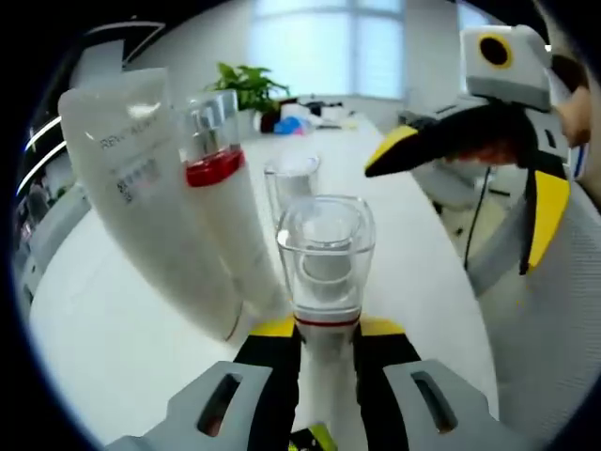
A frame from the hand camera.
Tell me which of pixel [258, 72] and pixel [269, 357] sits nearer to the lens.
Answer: Pixel [269, 357] sits closer.
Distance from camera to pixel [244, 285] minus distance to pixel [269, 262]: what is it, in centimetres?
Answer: Close to -3.1 centimeters.
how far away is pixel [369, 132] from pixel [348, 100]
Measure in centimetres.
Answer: They're about 135.5 centimeters apart.
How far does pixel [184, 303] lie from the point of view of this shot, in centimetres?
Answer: The depth is 7.6 centimeters.
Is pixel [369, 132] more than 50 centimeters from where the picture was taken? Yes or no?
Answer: yes
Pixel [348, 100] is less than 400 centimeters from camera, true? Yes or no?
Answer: yes
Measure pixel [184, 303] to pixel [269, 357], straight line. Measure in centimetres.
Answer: Close to 4.9 centimeters.
